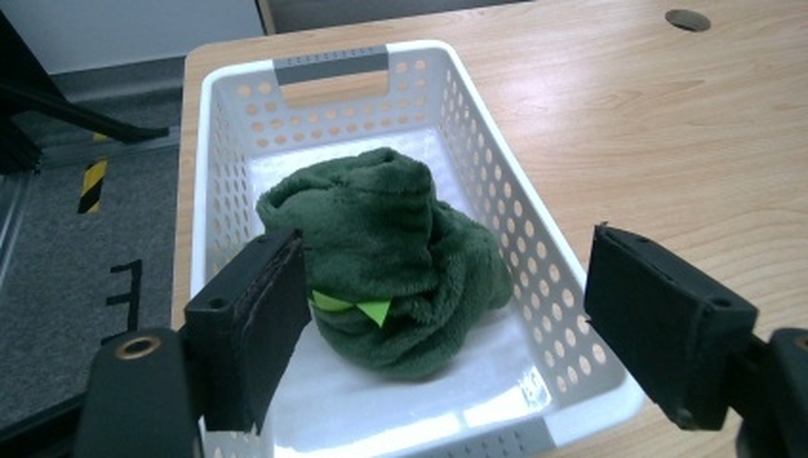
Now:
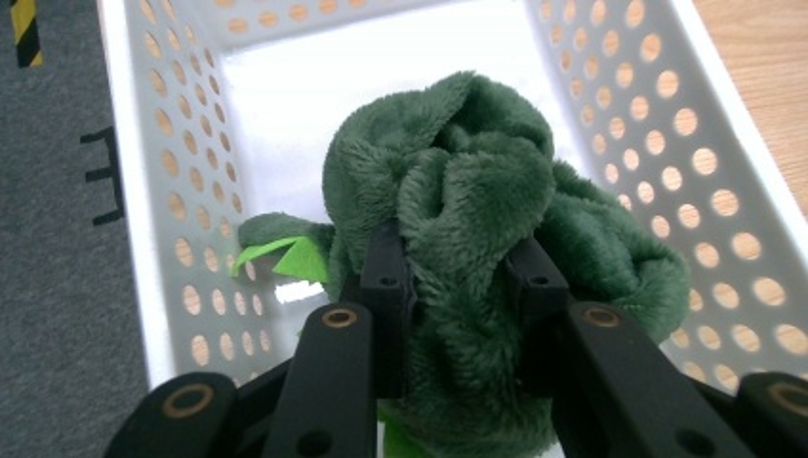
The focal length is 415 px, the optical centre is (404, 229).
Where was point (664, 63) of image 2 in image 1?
[485, 146]
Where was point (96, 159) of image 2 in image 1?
[119, 286]
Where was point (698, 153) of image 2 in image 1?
[504, 187]
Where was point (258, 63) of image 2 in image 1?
[270, 165]
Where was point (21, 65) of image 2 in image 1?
[80, 212]
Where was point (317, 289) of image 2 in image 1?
hidden
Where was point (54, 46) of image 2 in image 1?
[110, 198]
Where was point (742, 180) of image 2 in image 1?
[518, 192]
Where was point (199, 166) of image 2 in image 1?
[228, 200]
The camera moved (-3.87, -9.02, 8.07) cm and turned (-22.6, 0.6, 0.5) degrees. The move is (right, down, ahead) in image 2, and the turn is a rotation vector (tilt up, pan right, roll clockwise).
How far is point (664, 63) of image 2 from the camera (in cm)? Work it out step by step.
Match in image 1: (485, 146)
Lens distortion: small
Without the rotation = (485, 146) rotated by (22.6, -0.6, -0.5) degrees = (493, -50)
Parallax in x = 493 - 664 = -171 px
Pixels from centre = 493 - 404 = 89 px
Depth = (focal length × move right - pixels from centre × move ahead) / parallax = (415 × (-3.87) - 89 × 8.07) / (-171) = (-1606.05 - 718.23) / (-171) = -2324.28 / (-171) = 13.6 cm
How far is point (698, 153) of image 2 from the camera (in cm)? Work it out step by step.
Match in image 1: (504, 187)
Lens distortion: small
Without the rotation = (504, 187) rotated by (22.6, -0.6, -0.5) degrees = (511, 4)
Parallax in x = 511 - 698 = -187 px
Pixels from centre = 511 - 404 = 107 px
Depth = (focal length × move right - pixels from centre × move ahead) / parallax = (415 × (-3.87) - 107 × 8.07) / (-187) = (-1606.05 - 863.49) / (-187) = -2469.54 / (-187) = 13.2 cm
